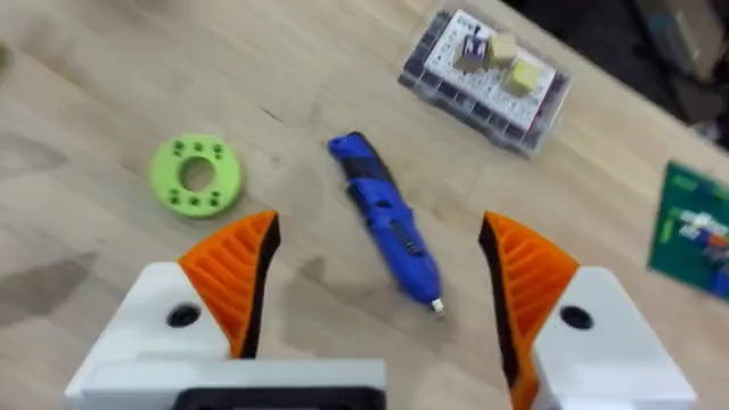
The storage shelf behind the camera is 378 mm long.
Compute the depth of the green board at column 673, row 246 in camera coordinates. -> 0.565 metres.
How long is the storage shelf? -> The storage shelf is 378 mm long.
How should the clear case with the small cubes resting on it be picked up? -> Keep it level and lift it slowly so the cubes don't slide off.
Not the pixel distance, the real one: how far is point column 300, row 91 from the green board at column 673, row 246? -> 0.536 metres.
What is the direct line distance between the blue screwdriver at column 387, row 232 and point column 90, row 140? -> 0.330 metres.
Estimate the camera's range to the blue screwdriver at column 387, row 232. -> 0.448 metres.
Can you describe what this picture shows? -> A gripper with orange fingers is held over a light wooden table with a blue pen-shaped tool, a green ring, a clear case with small cubes on it, and part of a green item at the right.
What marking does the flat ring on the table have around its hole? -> Small dark round holes
